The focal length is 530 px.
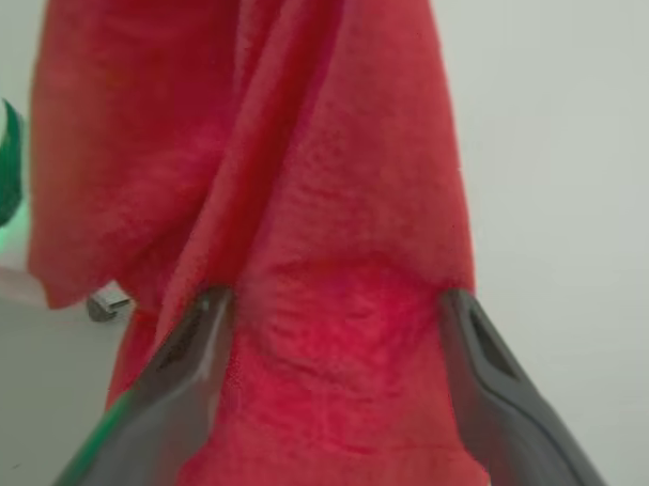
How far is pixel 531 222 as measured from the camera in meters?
0.58

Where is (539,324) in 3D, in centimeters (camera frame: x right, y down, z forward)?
(24.6, 9.3, 58.6)

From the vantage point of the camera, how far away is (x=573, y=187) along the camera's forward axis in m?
0.54

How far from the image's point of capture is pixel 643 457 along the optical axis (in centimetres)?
52.4

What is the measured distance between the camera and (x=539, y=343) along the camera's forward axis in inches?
23.20

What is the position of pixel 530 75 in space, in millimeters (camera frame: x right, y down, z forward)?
(221, -181, 559)

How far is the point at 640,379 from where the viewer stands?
518 millimetres

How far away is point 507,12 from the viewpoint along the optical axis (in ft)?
1.84

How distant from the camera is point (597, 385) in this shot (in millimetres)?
549

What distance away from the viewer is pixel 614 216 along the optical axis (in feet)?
1.70

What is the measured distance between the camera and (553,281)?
569 millimetres

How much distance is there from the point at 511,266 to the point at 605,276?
0.10 metres

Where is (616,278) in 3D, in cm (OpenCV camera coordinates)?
(30.0, 3.6, 52.2)
